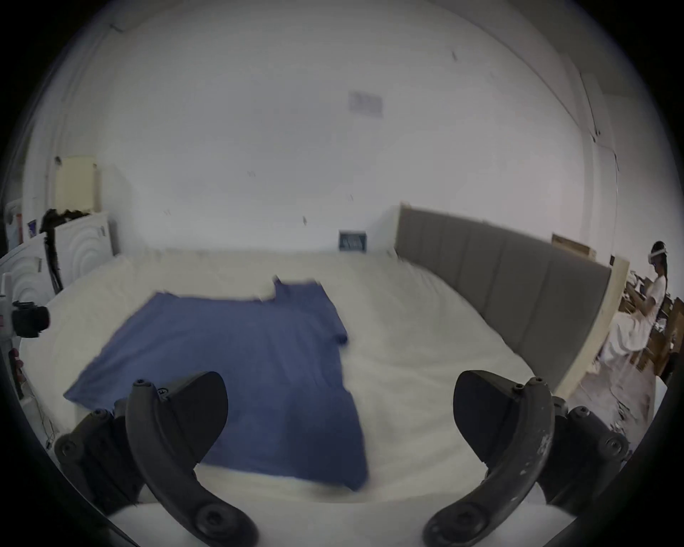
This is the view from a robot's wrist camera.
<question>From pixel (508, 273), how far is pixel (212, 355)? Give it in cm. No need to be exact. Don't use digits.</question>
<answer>Seventy-seven centimetres</answer>
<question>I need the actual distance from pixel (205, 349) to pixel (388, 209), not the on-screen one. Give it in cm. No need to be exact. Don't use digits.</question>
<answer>One hundred twenty-four centimetres</answer>
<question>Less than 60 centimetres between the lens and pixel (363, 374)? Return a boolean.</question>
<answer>True</answer>
